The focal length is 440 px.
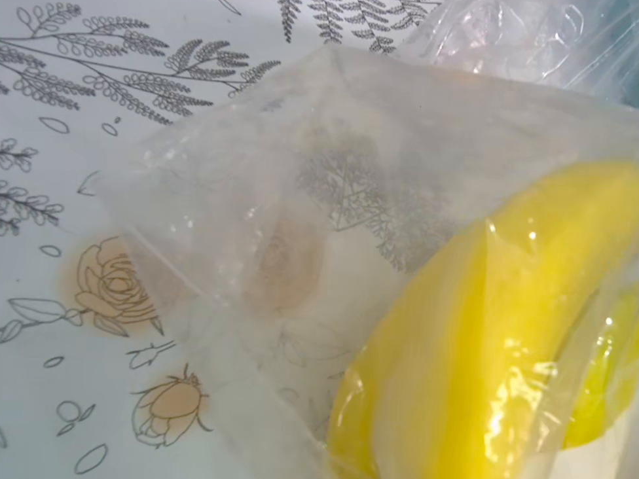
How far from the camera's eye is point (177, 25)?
0.619ft

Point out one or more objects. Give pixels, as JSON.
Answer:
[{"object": "empty clear bag", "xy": [562, 14]}]

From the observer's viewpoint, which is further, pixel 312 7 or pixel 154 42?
pixel 312 7

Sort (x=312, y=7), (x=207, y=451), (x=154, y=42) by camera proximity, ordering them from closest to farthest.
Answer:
(x=207, y=451), (x=154, y=42), (x=312, y=7)

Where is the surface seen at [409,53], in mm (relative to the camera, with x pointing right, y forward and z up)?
(46, 224, 85)

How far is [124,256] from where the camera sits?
0.525ft

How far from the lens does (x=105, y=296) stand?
0.155 metres

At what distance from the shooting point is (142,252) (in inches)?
6.13

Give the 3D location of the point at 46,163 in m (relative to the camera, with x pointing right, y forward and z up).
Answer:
(-0.076, 0.162, 0.019)

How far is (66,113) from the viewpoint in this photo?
0.551ft

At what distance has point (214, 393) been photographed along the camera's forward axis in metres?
0.153

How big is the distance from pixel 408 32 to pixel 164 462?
20.2cm

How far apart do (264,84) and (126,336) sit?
0.096m

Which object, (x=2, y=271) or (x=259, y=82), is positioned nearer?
(x=2, y=271)

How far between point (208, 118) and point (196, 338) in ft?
0.230

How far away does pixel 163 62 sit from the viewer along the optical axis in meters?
0.183

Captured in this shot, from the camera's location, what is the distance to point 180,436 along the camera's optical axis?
0.148 metres

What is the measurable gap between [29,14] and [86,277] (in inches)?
3.11
